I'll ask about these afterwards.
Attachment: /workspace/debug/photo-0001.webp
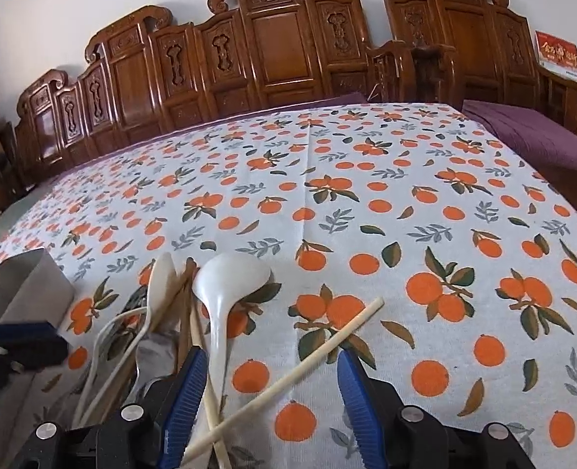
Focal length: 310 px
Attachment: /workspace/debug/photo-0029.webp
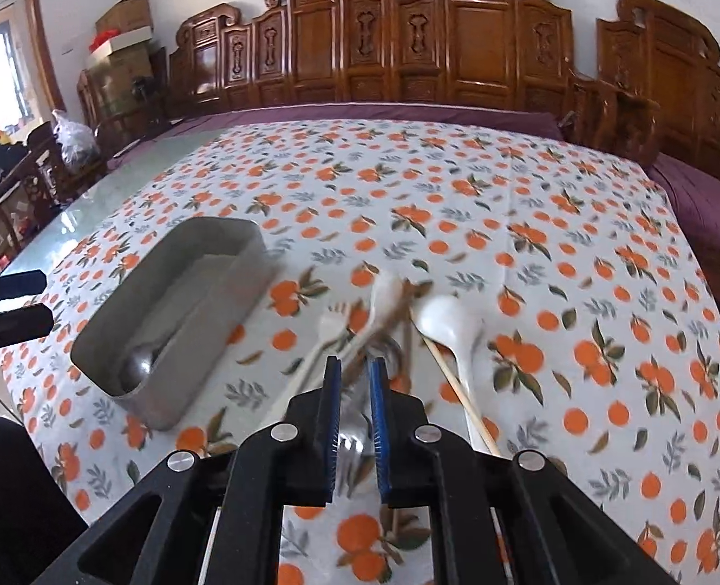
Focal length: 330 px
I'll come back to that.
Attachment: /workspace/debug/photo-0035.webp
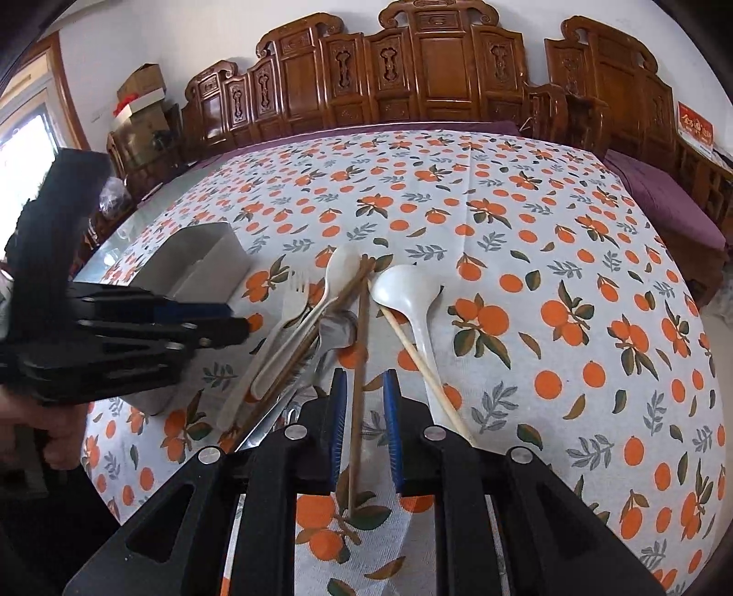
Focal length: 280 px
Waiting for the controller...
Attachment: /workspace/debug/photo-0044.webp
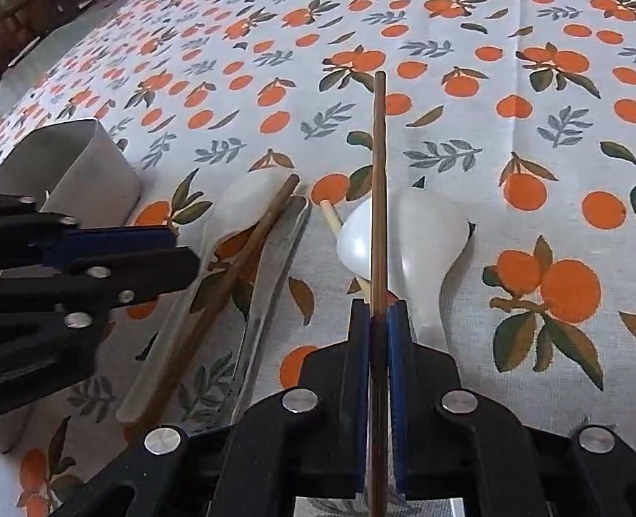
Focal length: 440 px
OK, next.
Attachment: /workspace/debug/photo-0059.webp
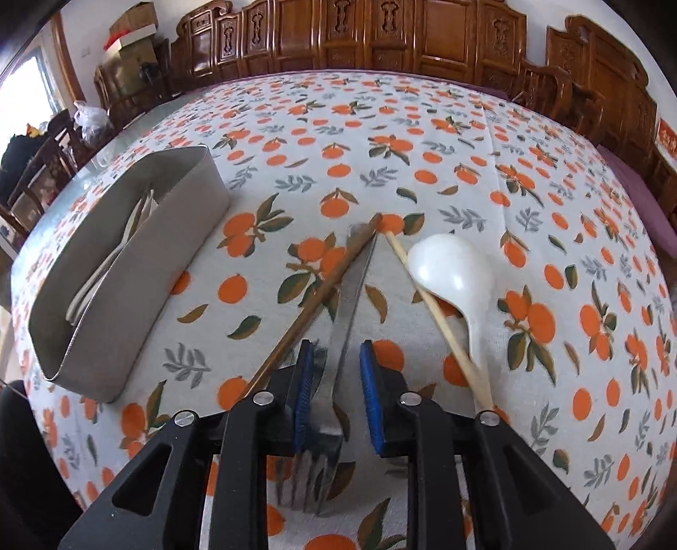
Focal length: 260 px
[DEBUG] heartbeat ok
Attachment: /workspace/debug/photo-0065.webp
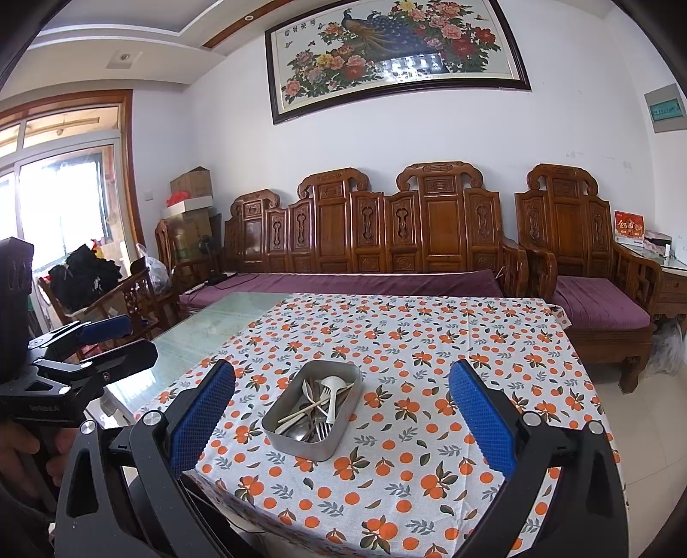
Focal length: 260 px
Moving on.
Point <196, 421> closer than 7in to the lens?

Yes.

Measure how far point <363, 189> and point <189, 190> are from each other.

Around 60.5in.

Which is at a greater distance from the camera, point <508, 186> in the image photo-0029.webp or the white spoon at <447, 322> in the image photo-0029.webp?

Point <508, 186> in the image photo-0029.webp.

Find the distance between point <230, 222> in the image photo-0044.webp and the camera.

Around 8.7in.

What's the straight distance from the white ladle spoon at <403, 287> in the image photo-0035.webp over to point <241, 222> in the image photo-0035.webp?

Around 11.8in.

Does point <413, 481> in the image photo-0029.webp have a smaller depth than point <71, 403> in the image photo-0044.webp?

Yes.

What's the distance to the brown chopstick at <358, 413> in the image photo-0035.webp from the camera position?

Around 6.7in.

